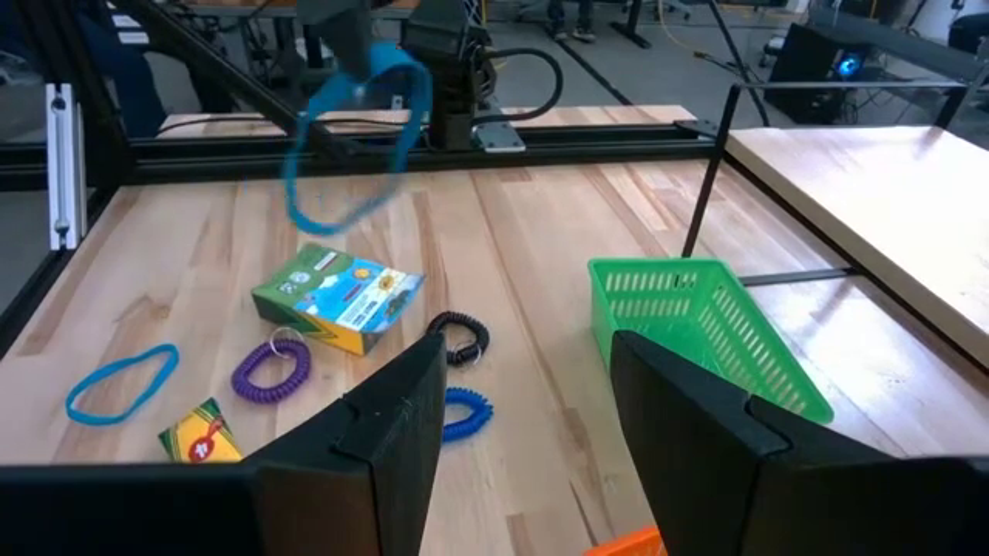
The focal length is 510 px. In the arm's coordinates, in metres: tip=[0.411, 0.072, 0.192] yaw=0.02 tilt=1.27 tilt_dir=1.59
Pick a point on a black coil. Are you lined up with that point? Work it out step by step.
Black coil: pixel (469, 354)
Going straight down, the gripper lands: below the picture
Error right in the picture ≈ -0.027 m
Error up in the picture ≈ 0.183 m
Picture right, in the arm's axes = (cos(yaw), sin(yaw)) = (cos(0.02), sin(0.02)) = (1.000, 0.020)
Picture up, in the arm's axes = (-sin(yaw), cos(yaw)) = (-0.020, 1.000)
Move = error right · picture right + error up · picture up = -0.027 · (1.000, 0.020) + 0.183 · (-0.020, 1.000) = (-0.031, 0.182) m
Target = tip + move = (0.411, 0.072) + (-0.031, 0.182) = (0.380, 0.254) m
Distance to move = √((-0.031)² + 0.182²) = 0.185 m
Lined up (within 0.02 m)? 0.185 ≥ 0.02, so no
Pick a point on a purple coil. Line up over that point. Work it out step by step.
Purple coil: pixel (252, 393)
Going straight down, the gripper lands: below the picture
Error right in the picture ≈ -0.168 m
Error up in the picture ≈ 0.140 m
Picture right, in the arm's axes = (cos(yaw), sin(yaw)) = (cos(0.02), sin(0.02)) = (1.000, 0.020)
Picture up, in the arm's axes = (-sin(yaw), cos(yaw)) = (-0.020, 1.000)
Move = error right · picture right + error up · picture up = -0.168 · (1.000, 0.020) + 0.140 · (-0.020, 1.000) = (-0.171, 0.137) m
Target = tip + move = (0.411, 0.072) + (-0.171, 0.137) = (0.240, 0.209) m
Distance to move = √((-0.171)² + 0.137²) = 0.219 m
Lined up already (within 0.02 m)? 0.219 ≥ 0.02, so no
